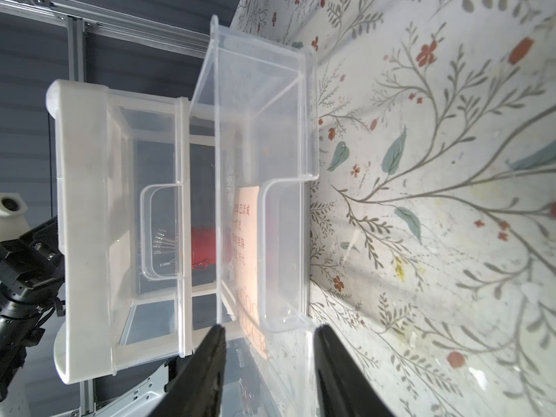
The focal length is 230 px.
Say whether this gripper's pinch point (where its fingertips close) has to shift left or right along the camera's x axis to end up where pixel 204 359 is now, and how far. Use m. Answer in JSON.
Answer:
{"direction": "left", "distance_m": 0.022}

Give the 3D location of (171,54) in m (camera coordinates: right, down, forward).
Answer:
(-0.317, -0.426, 0.682)

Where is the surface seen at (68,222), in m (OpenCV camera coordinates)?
(-0.162, 0.010, 0.177)

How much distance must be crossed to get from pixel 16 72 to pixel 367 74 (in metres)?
0.800

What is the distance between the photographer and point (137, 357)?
209 millimetres

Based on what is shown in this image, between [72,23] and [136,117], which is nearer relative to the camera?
[136,117]

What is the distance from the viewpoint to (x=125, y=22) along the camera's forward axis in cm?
60.4

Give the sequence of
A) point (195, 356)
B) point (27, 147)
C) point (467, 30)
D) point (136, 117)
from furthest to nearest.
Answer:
point (27, 147) → point (136, 117) → point (467, 30) → point (195, 356)

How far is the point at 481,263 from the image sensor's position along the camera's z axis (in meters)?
0.125

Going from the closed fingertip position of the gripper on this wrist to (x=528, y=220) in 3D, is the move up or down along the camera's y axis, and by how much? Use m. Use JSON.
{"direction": "up", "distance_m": 0.044}

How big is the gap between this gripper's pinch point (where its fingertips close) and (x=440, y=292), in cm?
11.0

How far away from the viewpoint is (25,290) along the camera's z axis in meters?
0.264

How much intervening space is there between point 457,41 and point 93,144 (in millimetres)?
255

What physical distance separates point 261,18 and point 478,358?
46.6 centimetres

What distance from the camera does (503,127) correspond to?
0.115m

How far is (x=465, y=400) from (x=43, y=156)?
2.739 ft

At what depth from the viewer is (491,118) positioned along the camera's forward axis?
119 mm

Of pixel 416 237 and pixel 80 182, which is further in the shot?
pixel 80 182

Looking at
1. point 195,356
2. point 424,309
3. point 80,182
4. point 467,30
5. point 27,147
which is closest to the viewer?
point 195,356

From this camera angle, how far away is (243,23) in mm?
468

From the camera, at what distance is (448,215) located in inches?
5.44

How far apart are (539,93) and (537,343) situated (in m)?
0.102

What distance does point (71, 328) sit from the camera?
0.183 meters

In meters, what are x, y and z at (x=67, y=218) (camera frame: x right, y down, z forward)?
(-0.163, 0.007, 0.177)

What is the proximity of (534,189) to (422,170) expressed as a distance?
5.2 centimetres

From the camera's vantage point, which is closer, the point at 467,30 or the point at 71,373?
the point at 467,30

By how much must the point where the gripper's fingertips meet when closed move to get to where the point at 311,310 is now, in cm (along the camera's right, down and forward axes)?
(4.0, 6.0, 17.6)
